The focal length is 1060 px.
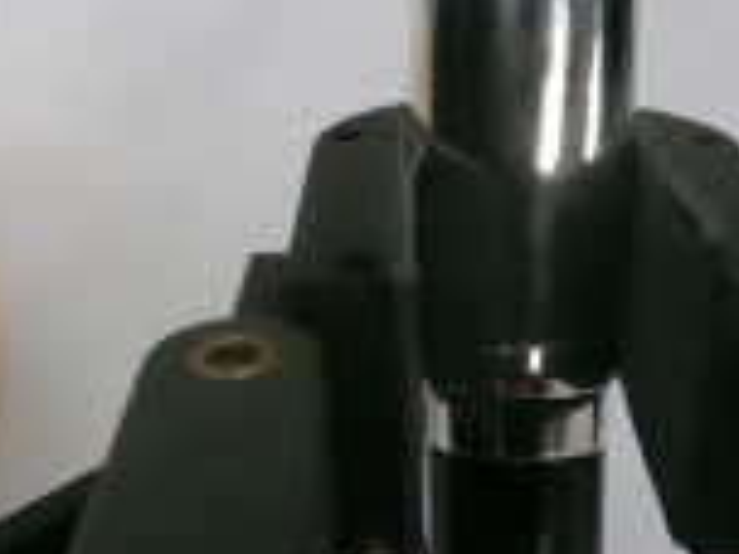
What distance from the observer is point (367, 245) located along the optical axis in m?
0.088

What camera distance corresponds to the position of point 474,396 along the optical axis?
0.102 m

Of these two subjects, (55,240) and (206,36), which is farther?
(206,36)

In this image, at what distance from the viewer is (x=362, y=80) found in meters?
0.296

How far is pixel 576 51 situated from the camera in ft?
0.325

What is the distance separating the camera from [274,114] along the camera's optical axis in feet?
0.944

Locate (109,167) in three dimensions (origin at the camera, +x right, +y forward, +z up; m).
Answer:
(-0.065, 0.275, 0.028)

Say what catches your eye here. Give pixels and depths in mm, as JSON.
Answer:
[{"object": "makeup brush", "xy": [522, 12], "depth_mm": 99}]

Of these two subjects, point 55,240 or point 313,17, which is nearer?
point 55,240

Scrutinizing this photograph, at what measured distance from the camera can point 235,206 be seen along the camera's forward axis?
272 mm

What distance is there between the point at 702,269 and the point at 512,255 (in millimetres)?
22

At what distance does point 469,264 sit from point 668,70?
221 millimetres

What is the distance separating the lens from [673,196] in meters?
0.092

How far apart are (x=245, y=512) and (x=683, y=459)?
1.58 inches

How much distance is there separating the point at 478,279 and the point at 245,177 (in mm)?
182

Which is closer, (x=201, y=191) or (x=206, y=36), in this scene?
(x=201, y=191)

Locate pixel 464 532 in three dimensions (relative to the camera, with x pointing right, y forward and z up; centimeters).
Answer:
(1.0, 10.4, -2.5)

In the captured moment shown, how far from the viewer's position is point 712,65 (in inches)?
11.97
